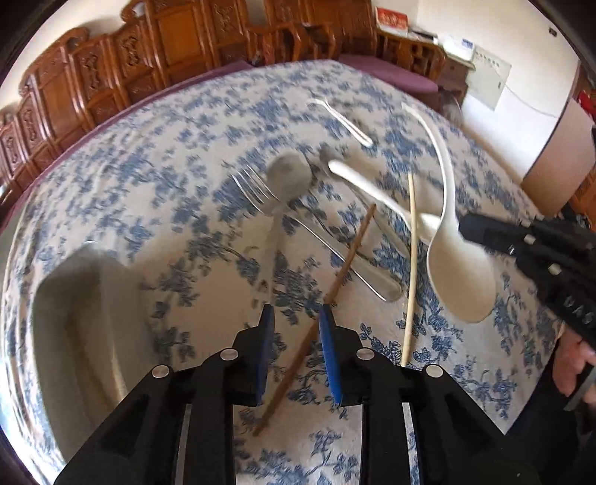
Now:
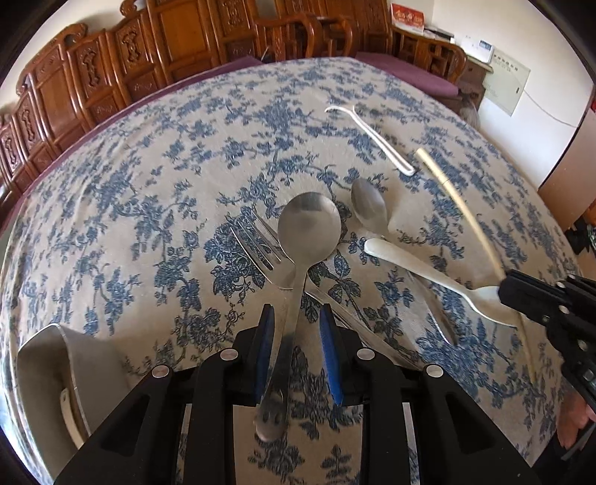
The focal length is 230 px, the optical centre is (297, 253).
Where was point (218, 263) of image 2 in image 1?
[222, 203]
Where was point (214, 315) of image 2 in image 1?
[218, 235]
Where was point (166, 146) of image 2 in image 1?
[176, 133]
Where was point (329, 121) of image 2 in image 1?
[308, 112]
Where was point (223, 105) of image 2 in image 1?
[222, 102]
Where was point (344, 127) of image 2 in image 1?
[320, 115]
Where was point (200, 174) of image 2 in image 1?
[207, 150]
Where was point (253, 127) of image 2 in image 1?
[248, 118]
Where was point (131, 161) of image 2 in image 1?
[146, 145]
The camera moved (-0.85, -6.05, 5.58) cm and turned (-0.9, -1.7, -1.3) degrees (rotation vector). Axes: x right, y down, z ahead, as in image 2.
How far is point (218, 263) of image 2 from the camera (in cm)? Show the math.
In image 1: (222, 203)
Lens distortion: small
Corrected for the turn = (222, 203) rotated by (0.9, 1.7, 1.3) degrees = (230, 198)
Disparity in y = 198 − 263 = -65 px
Pixels from centre = 198 − 253 = -55 px
Depth = (focal length × move down − pixels from centre × move ahead) ÷ disparity = (230 × (-6.05) − (-55) × 5.58) ÷ (-65) = (-1391.5 − (-306.9)) ÷ (-65) = -1084.6 ÷ (-65) = 16.7 cm
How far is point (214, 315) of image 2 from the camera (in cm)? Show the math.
In image 1: (218, 235)
Lens distortion: too large to triangulate
Estimated depth ≈ 13.9 cm
